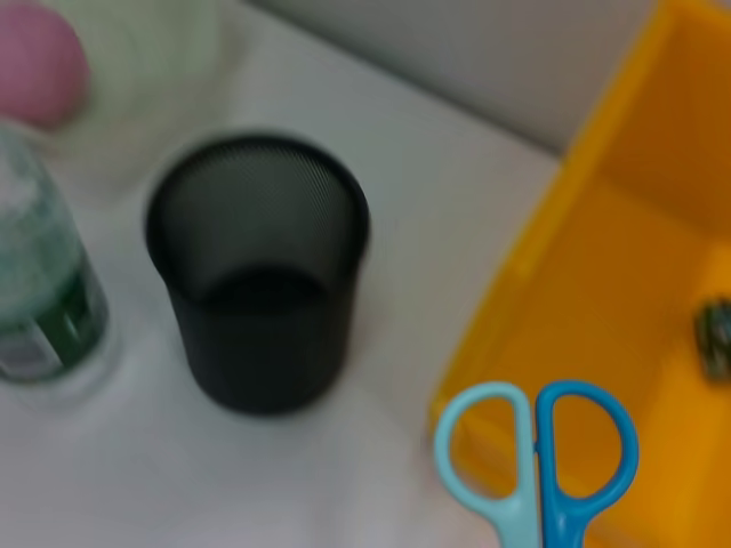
The estimate for the length of the pen holder is 0.12 m.
The real-world width of the pen holder is close to 0.08 m.
In the comparison between the yellow bin and the pen holder, the closer to the camera is the pen holder.
